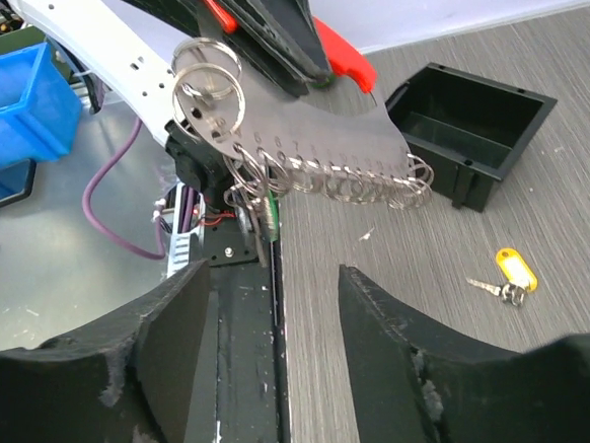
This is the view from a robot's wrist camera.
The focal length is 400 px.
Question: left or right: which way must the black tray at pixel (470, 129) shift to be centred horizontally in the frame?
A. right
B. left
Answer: B.

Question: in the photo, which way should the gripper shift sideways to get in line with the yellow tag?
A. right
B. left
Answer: A.

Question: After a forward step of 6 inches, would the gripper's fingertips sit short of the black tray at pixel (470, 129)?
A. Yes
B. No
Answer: A.

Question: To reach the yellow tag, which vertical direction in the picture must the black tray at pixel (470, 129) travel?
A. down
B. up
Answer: A.

